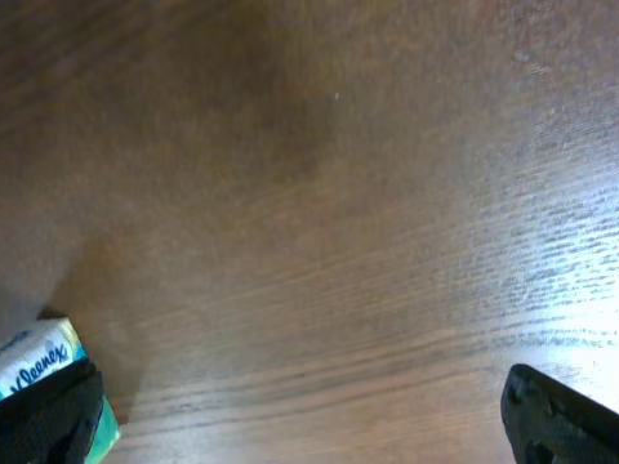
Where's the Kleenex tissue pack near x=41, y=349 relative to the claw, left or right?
left
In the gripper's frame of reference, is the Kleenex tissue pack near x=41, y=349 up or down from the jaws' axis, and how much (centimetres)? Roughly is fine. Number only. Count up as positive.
-5
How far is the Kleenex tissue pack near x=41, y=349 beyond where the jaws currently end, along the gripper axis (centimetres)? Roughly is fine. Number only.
7
